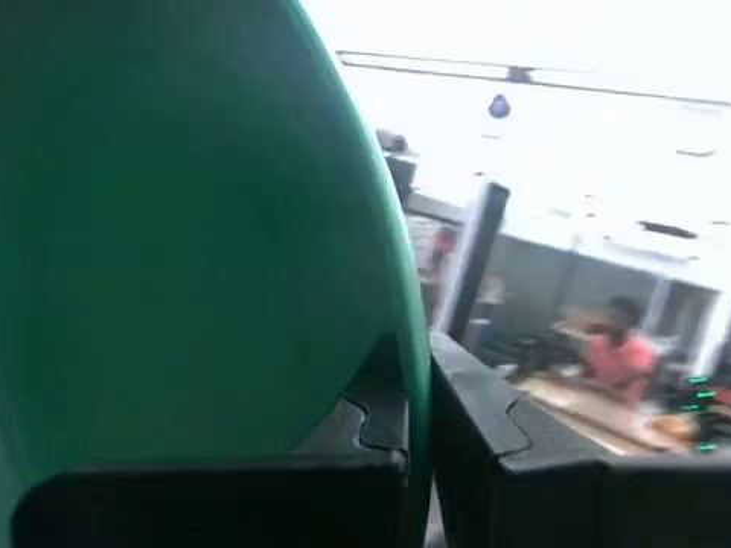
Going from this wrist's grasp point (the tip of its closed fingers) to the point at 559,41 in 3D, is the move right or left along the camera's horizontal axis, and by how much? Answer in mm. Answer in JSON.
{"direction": "right", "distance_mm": 1038}

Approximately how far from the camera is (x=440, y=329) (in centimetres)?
200.6

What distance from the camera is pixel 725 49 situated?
2.42 meters

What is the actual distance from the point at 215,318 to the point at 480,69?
9.740ft

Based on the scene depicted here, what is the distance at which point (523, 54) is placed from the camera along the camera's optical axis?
8.832 feet

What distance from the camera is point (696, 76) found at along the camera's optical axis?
2484mm

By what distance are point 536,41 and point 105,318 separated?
297.4 cm

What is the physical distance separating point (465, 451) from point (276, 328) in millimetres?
93

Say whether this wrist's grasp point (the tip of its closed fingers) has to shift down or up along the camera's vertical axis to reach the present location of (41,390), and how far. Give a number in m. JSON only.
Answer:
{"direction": "down", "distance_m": 0.028}

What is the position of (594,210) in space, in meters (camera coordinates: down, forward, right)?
(-0.416, 3.200, 1.510)

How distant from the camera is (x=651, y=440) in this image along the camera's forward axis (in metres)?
2.14

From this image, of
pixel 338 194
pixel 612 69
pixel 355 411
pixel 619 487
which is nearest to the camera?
pixel 619 487

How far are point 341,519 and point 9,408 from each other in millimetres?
218

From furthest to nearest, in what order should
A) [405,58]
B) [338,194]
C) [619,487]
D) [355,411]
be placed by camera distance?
[405,58]
[338,194]
[355,411]
[619,487]

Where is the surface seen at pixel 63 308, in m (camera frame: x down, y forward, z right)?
(0.013, 0.193, -0.116)

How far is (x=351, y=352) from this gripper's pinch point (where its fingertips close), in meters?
0.03

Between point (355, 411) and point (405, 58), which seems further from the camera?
point (405, 58)

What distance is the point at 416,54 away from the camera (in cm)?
290.7

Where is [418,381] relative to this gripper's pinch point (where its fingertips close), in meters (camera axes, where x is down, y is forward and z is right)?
(0.001, -0.022, -0.005)

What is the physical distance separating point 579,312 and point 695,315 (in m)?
0.66

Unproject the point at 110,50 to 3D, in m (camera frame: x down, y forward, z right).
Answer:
(-0.070, 0.156, -0.080)

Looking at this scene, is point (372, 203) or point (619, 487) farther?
point (372, 203)

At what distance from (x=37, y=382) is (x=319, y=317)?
134 mm

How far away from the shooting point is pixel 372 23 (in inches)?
117.24

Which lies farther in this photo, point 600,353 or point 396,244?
point 600,353

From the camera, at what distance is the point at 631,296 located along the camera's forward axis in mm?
3066

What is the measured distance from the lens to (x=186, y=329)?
0.561 ft
